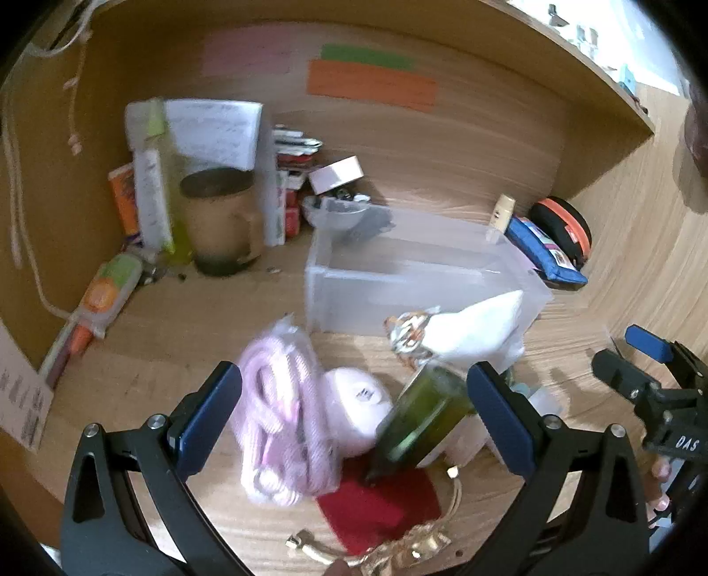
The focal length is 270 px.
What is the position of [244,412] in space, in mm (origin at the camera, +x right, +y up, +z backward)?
(-68, -77, -145)

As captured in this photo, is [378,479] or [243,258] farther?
[243,258]

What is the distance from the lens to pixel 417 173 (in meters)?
0.439

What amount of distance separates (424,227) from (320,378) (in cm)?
26.2

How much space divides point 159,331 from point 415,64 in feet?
1.645

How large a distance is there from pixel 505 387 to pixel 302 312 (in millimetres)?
226

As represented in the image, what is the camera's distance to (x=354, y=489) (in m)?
0.144

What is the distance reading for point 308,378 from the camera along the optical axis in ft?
0.520

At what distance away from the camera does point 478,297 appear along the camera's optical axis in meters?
0.229

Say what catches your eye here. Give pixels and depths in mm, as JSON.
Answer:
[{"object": "green bottle", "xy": [425, 412], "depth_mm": 122}]

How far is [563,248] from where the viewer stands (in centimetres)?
37.6

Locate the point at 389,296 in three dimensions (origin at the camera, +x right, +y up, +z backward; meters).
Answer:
(0.029, -0.007, -0.223)

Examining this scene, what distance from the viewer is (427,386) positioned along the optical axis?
12.7 cm

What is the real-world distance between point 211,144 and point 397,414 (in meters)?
0.293

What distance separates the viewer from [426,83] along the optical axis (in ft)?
1.103

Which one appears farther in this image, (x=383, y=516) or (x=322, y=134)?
(x=322, y=134)

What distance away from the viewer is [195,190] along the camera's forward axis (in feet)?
0.764

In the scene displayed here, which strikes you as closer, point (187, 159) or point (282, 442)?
point (282, 442)
